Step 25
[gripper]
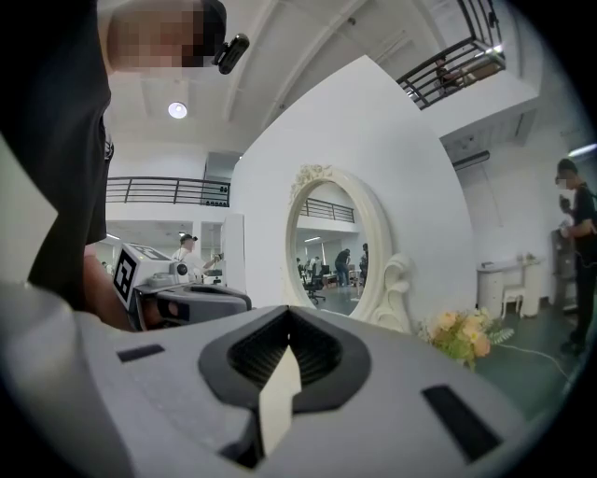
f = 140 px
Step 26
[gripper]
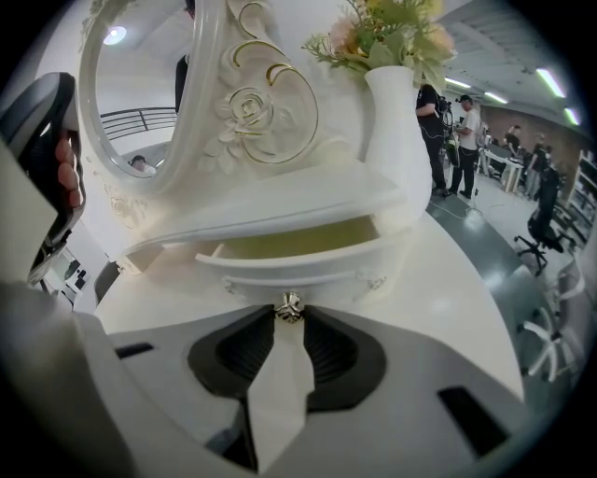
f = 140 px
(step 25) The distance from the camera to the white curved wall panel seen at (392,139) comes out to 0.32 m.
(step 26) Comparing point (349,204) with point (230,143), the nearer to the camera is point (349,204).
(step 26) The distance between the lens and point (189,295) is 0.20 m.
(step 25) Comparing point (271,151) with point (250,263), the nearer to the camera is point (271,151).
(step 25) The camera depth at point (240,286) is 1.75 m.
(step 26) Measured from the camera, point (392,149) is 0.13 m away.
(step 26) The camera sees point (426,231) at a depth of 0.16 m.
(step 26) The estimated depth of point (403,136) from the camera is 0.12 m.
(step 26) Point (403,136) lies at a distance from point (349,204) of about 0.14 m.
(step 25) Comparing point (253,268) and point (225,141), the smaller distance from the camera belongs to point (253,268).
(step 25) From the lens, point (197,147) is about 3.44 m away.
